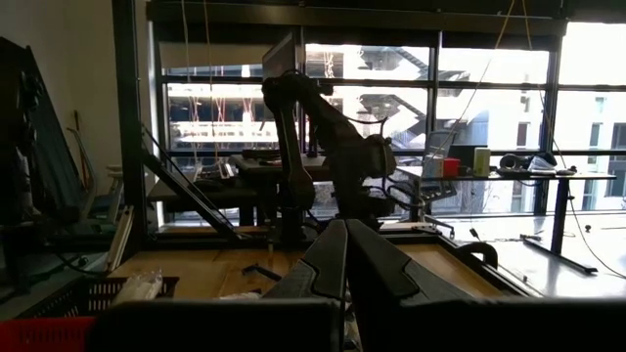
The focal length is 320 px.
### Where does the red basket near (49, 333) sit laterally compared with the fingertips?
Left 316 mm

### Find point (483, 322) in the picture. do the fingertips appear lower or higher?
Higher

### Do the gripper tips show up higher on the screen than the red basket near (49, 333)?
Yes

